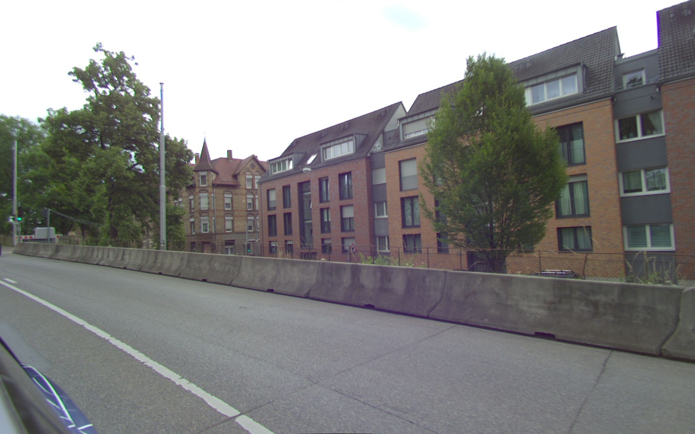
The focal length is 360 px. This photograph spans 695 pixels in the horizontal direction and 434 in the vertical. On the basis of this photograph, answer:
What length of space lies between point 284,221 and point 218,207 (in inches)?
704

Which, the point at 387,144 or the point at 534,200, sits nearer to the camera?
the point at 534,200

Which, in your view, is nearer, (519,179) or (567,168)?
(519,179)

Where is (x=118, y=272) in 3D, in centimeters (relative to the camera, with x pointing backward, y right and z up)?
(-1195, -738, -184)

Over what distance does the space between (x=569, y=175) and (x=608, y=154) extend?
1109cm

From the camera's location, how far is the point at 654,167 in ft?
59.6

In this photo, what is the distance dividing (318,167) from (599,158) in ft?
71.1

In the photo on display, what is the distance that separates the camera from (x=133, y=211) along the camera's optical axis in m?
23.4

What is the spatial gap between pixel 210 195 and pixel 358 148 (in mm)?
27186

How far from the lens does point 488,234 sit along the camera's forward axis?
979cm

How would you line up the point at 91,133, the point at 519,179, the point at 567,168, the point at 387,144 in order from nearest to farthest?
the point at 519,179, the point at 567,168, the point at 91,133, the point at 387,144

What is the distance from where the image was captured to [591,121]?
745 inches

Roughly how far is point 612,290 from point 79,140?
100.0 ft

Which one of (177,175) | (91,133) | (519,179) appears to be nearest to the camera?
(519,179)

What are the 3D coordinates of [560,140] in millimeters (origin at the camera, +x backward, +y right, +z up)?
(-9423, 5700, 1905)

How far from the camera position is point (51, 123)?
21.0 meters

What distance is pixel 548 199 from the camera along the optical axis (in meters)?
9.52

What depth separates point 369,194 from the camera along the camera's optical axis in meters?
29.8

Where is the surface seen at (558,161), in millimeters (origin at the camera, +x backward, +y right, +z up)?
(-9604, 5745, 1415)

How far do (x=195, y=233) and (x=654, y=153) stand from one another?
157 ft

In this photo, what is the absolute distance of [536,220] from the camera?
10164 mm

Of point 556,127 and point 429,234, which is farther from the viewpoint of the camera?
point 429,234

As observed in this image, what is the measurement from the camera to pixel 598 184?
737 inches
